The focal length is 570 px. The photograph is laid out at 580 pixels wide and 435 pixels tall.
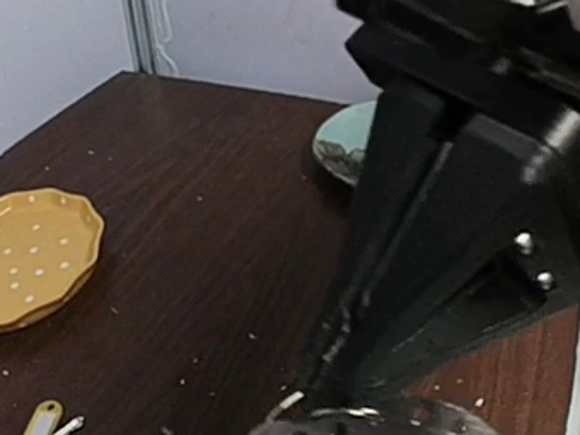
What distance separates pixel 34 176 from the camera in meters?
0.648

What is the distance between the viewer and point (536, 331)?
1.387 feet

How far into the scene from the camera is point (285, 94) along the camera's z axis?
2.525ft

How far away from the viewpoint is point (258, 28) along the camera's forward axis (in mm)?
804

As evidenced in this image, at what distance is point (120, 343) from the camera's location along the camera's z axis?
0.443 m

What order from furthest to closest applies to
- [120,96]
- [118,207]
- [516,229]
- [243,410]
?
1. [120,96]
2. [118,207]
3. [243,410]
4. [516,229]

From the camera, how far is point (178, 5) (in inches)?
33.25

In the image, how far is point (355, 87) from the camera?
2.597 feet

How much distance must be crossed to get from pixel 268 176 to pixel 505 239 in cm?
51.6

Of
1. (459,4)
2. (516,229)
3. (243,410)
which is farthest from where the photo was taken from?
(243,410)

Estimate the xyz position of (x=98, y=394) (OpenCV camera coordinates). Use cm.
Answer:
(-14.5, 13.4, 40.3)

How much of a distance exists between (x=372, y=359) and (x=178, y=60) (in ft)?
2.824

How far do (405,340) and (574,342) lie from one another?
1.182ft

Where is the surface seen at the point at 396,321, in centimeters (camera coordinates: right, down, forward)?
(2.2, 2.2, 11.6)

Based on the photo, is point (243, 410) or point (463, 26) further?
point (243, 410)

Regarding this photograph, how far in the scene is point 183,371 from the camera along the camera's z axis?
1.377 ft

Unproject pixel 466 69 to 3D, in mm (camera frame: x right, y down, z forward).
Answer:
(38, -32, 116)

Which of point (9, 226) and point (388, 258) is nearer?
point (388, 258)

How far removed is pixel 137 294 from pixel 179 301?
0.040 m

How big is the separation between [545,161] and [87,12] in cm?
81.9

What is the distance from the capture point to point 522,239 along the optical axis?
0.110 m

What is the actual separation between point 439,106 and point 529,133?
2.2 centimetres

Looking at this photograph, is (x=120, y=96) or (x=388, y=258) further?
(x=120, y=96)
